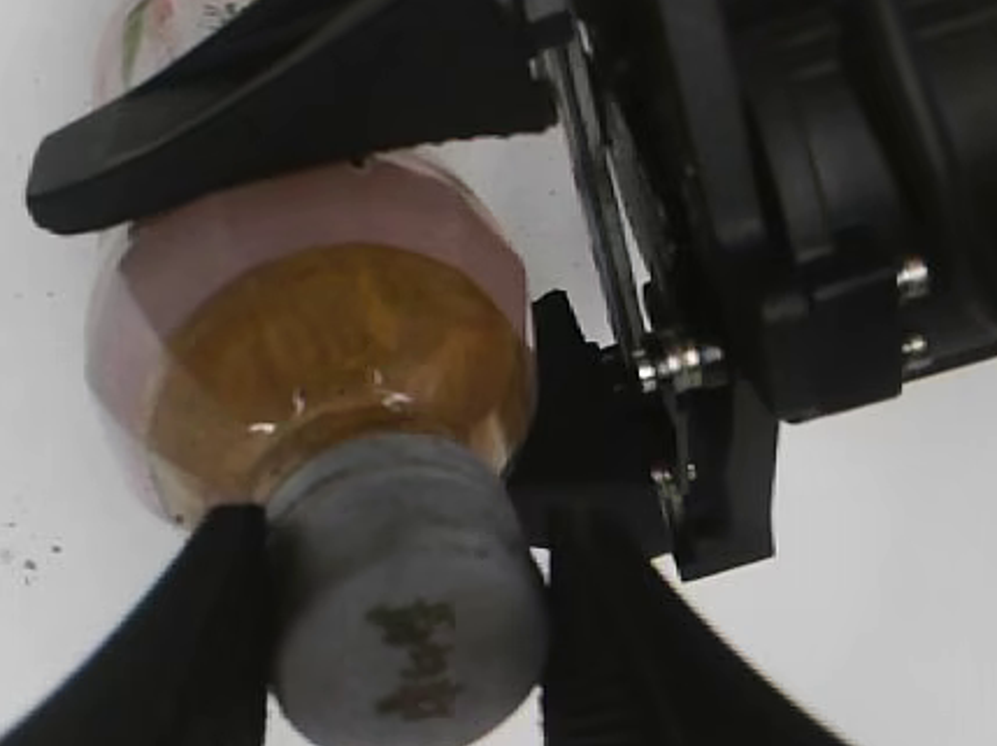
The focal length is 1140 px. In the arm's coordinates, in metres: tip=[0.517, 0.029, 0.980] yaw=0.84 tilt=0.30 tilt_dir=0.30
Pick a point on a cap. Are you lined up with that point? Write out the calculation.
Cap: pixel (407, 635)
Where the gripper would land: (412, 598)
Gap right in the picture ≈ -0.004 m
Gap up in the picture ≈ 0.006 m, after correcting for the viewing angle (in raw pixels, the point is below the landing spot)
Picture right, in the arm's axes = (cos(yaw), sin(yaw)) = (cos(0.84), sin(0.84)) = (0.667, 0.745)
Picture up, in the arm's axes = (-sin(yaw), cos(yaw)) = (-0.745, 0.667)
Move = gap right * picture right + gap up * picture up = -0.004 * (0.667, 0.745) + 0.006 * (-0.745, 0.667) = (-0.007, 0.001) m
Goal = tip + move = (0.517, 0.029) + (-0.007, 0.001) = (0.510, 0.030) m
Distance to move = sqrt((-0.007)^2 + 0.001^2) = 0.007 m
Lined up (within 0.02 m)? 0.007 < 0.02, so yes
